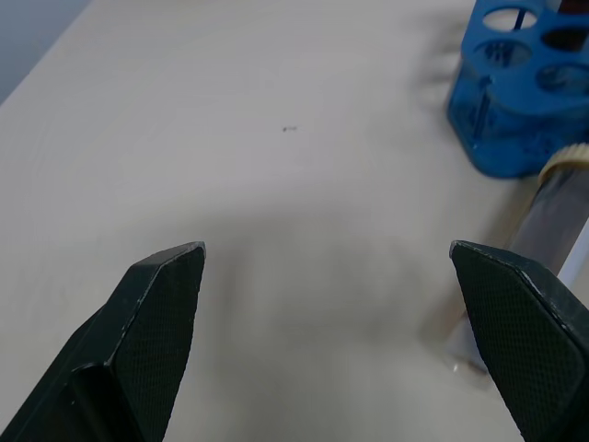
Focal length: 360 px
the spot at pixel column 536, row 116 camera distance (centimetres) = 17
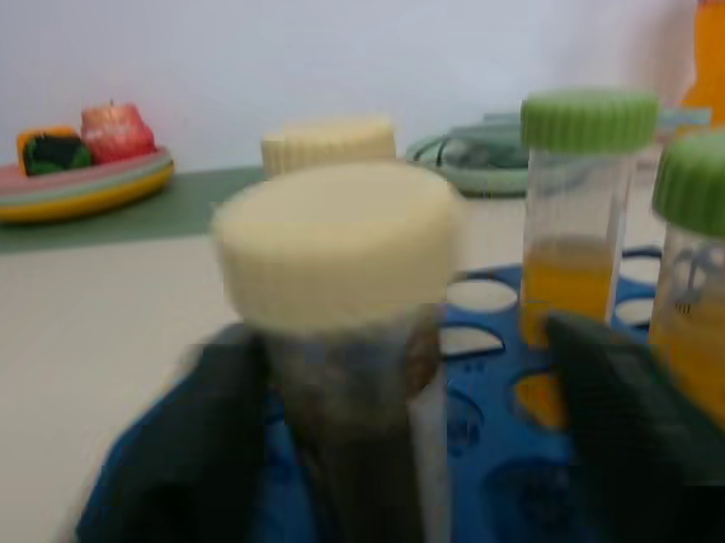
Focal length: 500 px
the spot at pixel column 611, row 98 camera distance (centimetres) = 12
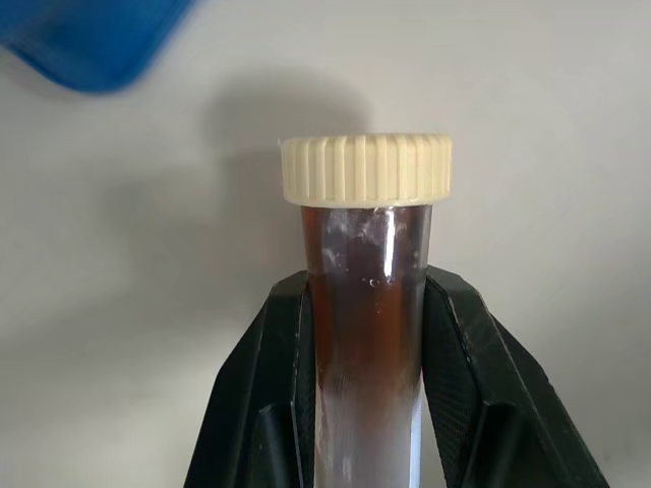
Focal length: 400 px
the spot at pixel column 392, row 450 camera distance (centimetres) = 9
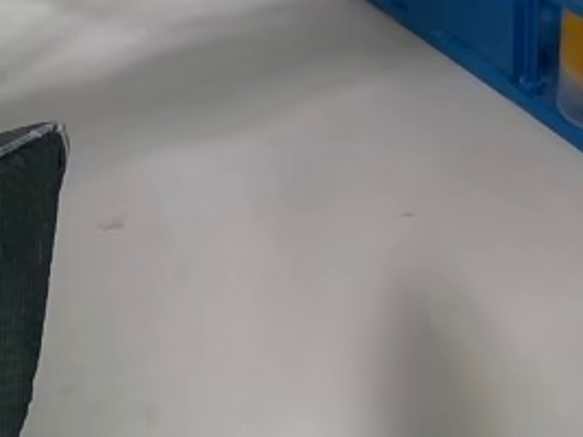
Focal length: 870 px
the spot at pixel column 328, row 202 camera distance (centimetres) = 23
